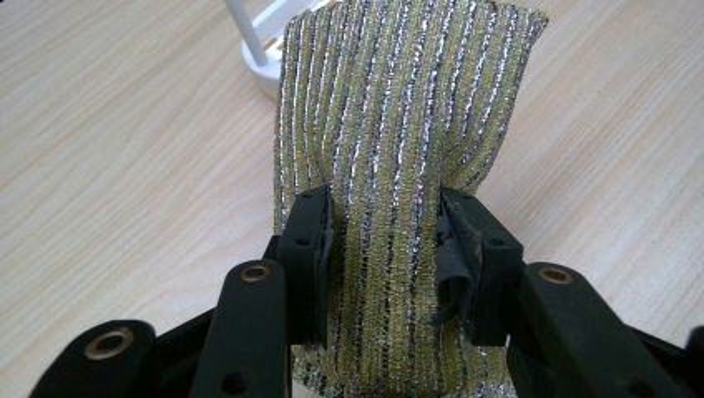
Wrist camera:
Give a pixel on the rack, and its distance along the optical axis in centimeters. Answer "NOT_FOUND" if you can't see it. x=256, y=50, 19.8 centimetres
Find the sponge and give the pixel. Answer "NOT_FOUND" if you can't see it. x=399, y=125
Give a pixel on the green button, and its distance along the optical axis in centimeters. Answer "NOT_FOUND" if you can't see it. NOT_FOUND
